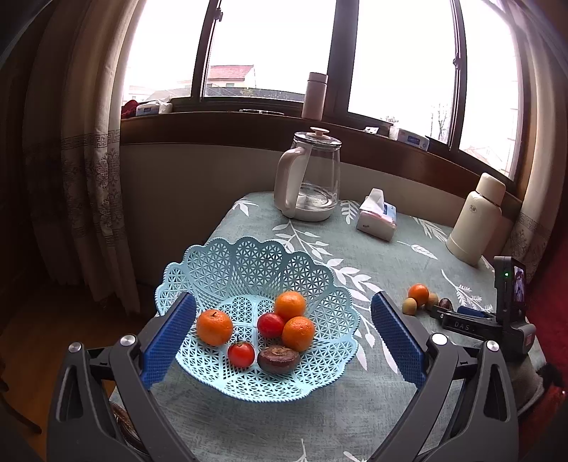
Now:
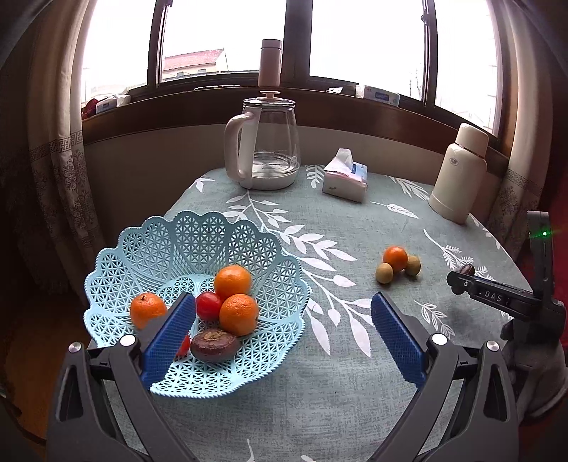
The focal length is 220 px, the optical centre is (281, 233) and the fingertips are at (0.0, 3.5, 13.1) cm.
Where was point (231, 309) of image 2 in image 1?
[296, 329]
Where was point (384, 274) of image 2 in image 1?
[409, 307]
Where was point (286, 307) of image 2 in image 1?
[337, 329]
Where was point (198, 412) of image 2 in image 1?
[260, 417]
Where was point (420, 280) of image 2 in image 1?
[436, 314]
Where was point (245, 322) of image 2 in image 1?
[307, 340]
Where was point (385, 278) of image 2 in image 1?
[410, 311]
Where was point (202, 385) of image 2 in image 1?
[273, 392]
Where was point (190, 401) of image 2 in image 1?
[253, 407]
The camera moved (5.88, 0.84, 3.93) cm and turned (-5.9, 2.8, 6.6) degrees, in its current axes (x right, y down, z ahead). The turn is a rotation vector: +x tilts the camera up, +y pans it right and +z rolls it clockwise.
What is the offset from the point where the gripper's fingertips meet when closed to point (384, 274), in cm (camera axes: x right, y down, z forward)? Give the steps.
Match in image 1: (409, 307)
Lens distortion: too large to triangulate
Depth by eye ≈ 25.9 cm
Right of the camera ≈ 13.3 cm
Down from the camera ≈ 5.3 cm
From the fingertips = (right, down, depth) - fingertips = (13.3, 5.3, 25.9) - (0.0, 3.5, 13.1) = (13.3, 1.8, 12.8) cm
Between the fingers? no
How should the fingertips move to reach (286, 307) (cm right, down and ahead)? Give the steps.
Match in image 1: (337, 329)
Lens distortion: too large to triangulate
Depth by eye ≈ 20.3 cm
Right of the camera ≈ 0.5 cm
Down from the camera ≈ 7.1 cm
From the fingertips = (right, down, depth) - fingertips = (0.5, 7.1, 20.3) - (0.0, 3.5, 13.1) = (0.5, 3.6, 7.2) cm
Between the fingers? no
